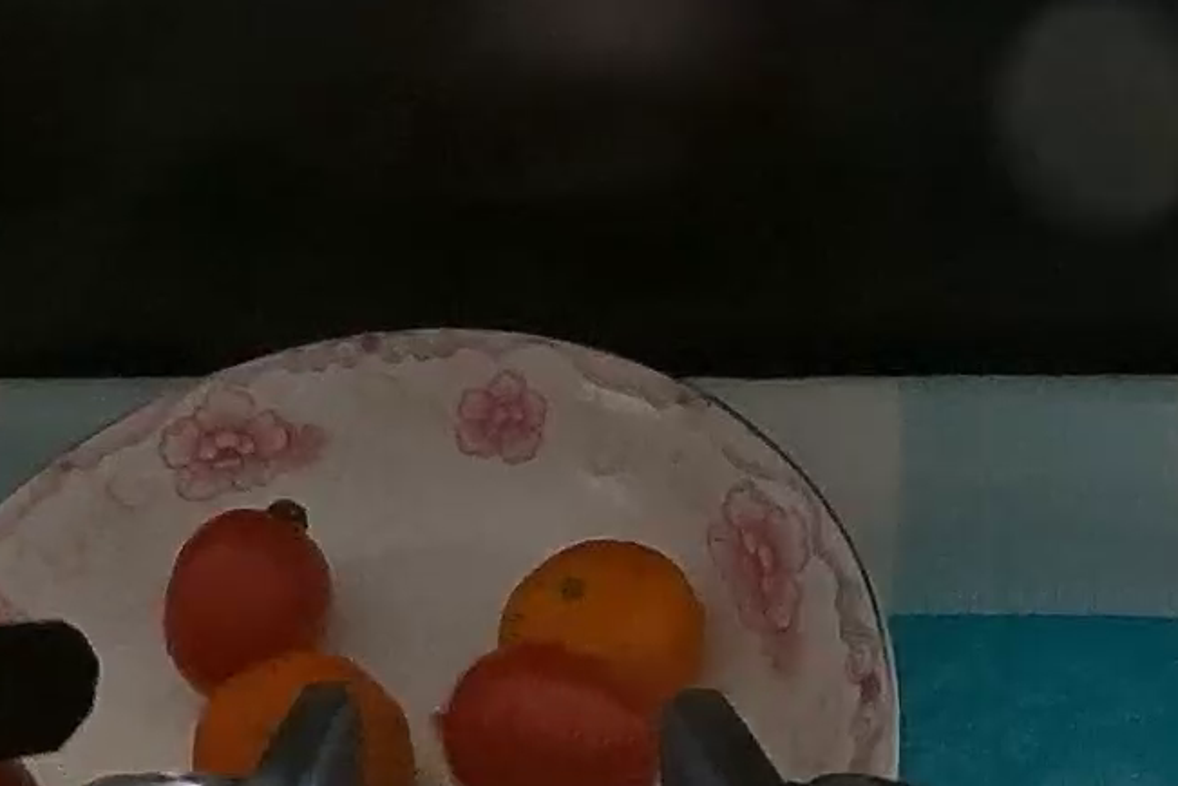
The orange located at (612, 600) length? Tell me briefly. Somewhere around 0.031m.
At what distance from the camera does the flowered plate located at (442, 460) appear? Tell me briefly. Maybe 0.262m.
Judging by the image, how wide do you think the orange located at (612, 600) is? Tell me briefly. Looks like 0.020m.
At what distance from the camera does the orange located at (612, 600) appear? Tell me briefly. 0.210m or so.
